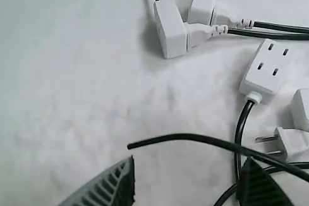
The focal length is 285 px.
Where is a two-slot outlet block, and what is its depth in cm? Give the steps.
Position in the image: (268, 68)
Opposite edges: (250, 64), (283, 81)
Size in pixels = sqrt((283 - 250)^2 + (81 - 64)^2) = 37 px
Actual size ≈ 2.8 cm
Distance from the camera = focal length * actual size / size in pixels = 285 * 2.8 / 37 = 21.6 cm
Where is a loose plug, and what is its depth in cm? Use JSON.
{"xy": [296, 143], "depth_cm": 19.8}
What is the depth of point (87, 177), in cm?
21.6
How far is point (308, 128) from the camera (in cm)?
20.0
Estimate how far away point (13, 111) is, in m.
0.253
